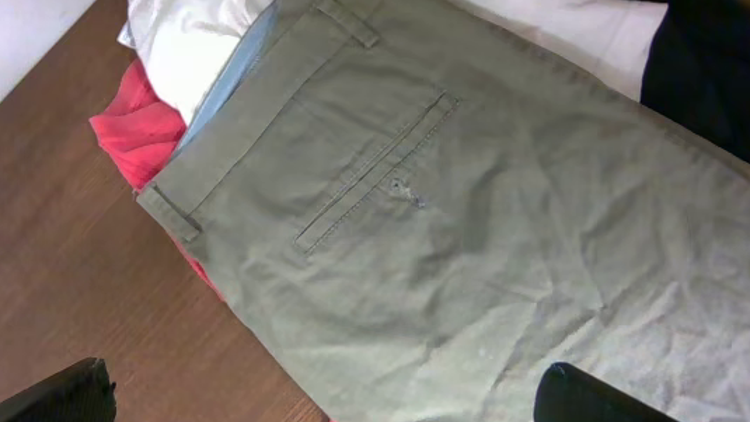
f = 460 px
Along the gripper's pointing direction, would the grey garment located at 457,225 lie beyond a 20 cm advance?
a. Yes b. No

b. No

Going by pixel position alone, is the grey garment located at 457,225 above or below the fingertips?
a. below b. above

b. above

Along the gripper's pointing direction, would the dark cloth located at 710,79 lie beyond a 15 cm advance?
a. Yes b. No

a. Yes

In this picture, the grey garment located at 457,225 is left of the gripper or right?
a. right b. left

a. right

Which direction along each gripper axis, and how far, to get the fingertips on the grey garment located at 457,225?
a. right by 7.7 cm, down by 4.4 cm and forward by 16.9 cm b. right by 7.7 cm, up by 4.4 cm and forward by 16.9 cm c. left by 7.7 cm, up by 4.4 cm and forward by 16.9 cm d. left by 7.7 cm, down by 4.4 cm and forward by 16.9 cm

a. right by 7.7 cm, down by 4.4 cm and forward by 16.9 cm

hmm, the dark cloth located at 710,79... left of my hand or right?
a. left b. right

b. right

